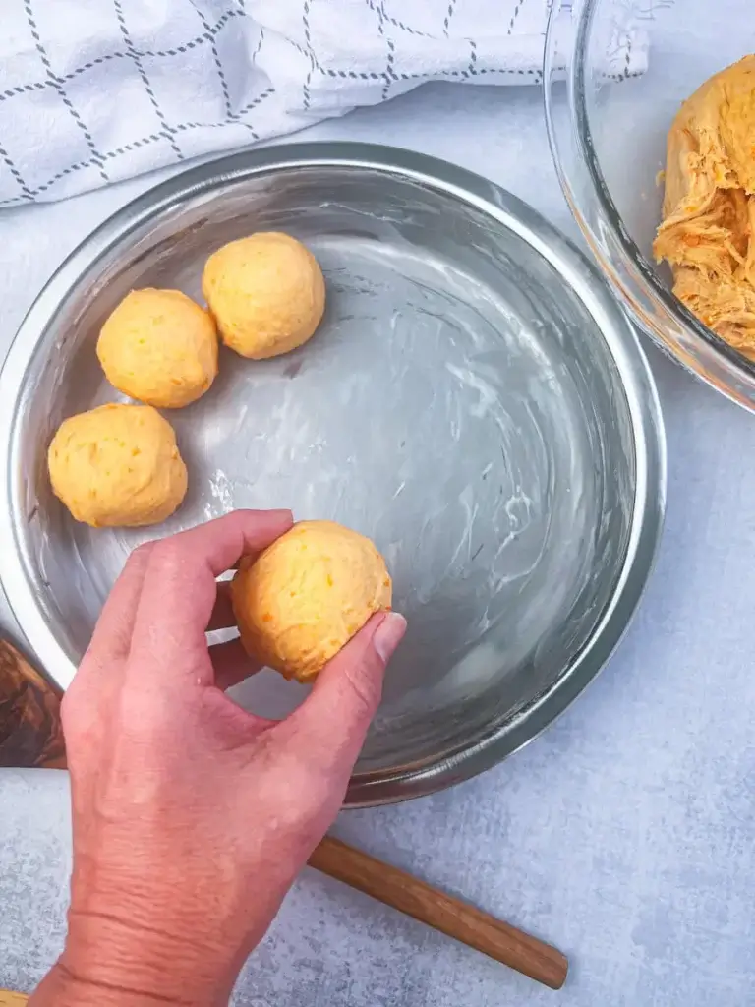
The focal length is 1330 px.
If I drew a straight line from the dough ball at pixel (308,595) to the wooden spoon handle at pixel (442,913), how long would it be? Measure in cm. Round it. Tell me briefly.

Around 13 cm, point to point.

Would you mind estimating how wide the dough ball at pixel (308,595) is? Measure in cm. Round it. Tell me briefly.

Around 5 cm, I'd say.

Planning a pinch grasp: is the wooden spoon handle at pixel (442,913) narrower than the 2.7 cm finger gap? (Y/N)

Y

